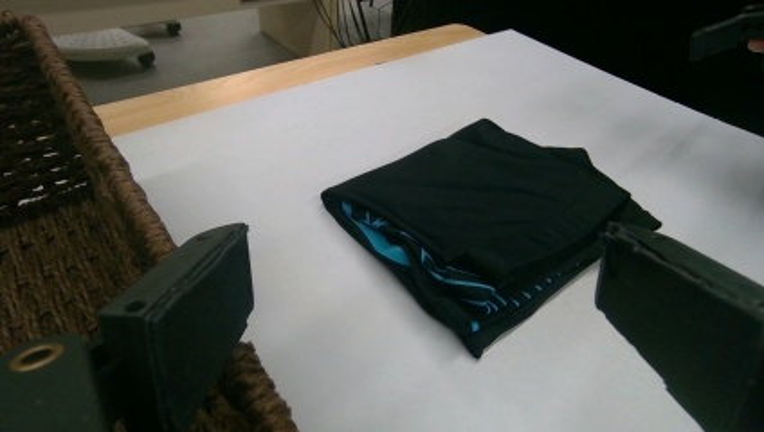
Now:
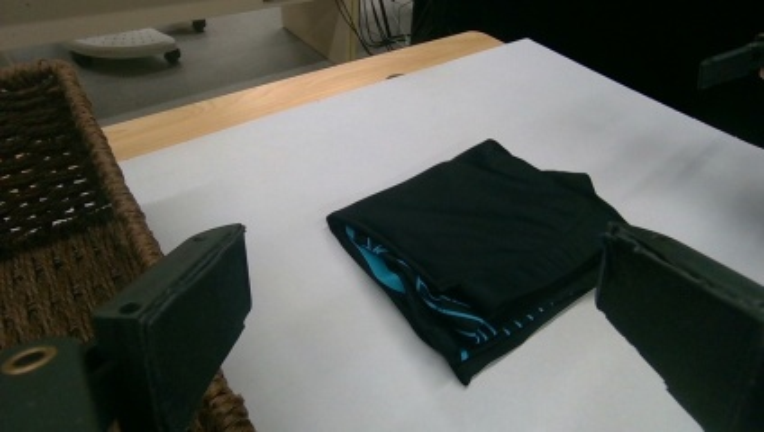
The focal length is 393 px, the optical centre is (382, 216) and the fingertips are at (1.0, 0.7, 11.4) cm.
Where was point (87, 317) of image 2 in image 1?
[60, 300]
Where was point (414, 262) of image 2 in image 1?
[418, 233]
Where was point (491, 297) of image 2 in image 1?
[500, 265]
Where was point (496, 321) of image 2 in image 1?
[505, 291]
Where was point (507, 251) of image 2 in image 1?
[511, 221]
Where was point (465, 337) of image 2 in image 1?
[476, 307]
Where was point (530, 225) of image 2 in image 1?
[533, 197]
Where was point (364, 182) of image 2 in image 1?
[359, 160]
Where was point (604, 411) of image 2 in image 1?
[621, 379]
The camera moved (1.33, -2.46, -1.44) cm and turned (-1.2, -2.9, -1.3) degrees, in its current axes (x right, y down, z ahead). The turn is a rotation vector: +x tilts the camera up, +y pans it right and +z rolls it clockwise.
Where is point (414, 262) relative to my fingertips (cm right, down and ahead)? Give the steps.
In image 1: (418, 233)
Lens distortion: small
Corrected for the turn = (418, 233) rotated by (1.2, 2.9, 1.3) degrees = (438, 226)
Disparity in y = 226 - 262 = -36 px
Pixels from centre = 226 - 216 = 10 px
Depth = (focal length × move down - pixels from centre × move ahead) / disparity = (393 × (-2.46) - 10 × (-1.44)) / (-36) = (-966.78 - (-14.4)) / (-36) = -952.38 / (-36) = 26.5 cm
Right of the camera = (x - centre x) × depth / focal length = (414 - 382) × 26.5 / 393 = 2.2 cm
Down from the camera = (y - centre y) × depth / focal length = (262 - 216) × 26.5 / 393 = 3.1 cm
Offset = (right, down, depth) - fingertips = (2.2, 3.1, 26.5) - (1.0, 0.7, 11.4) = (1.2, 2.4, 15.1) cm
Between the fingers? no
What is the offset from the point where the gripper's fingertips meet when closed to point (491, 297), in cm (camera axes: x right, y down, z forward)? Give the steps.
In image 1: (500, 265)
Lens distortion: small
Corrected for the turn = (500, 265) rotated by (1.2, 2.9, 1.3) degrees = (521, 260)
Disparity in y = 260 - 297 = -37 px
Pixels from centre = 260 - 216 = 44 px
Depth = (focal length × move down - pixels from centre × move ahead) / disparity = (393 × (-2.46) - 44 × (-1.44)) / (-37) = (-966.78 - (-63.36)) / (-37) = -903.42 / (-37) = 24.4 cm
Right of the camera = (x - centre x) × depth / focal length = (491 - 382) × 24.4 / 393 = 6.8 cm
Down from the camera = (y - centre y) × depth / focal length = (297 - 216) × 24.4 / 393 = 5.0 cm
Offset = (right, down, depth) - fingertips = (6.8, 5.0, 24.4) - (1.0, 0.7, 11.4) = (5.8, 4.3, 13.0) cm
Between the fingers? no
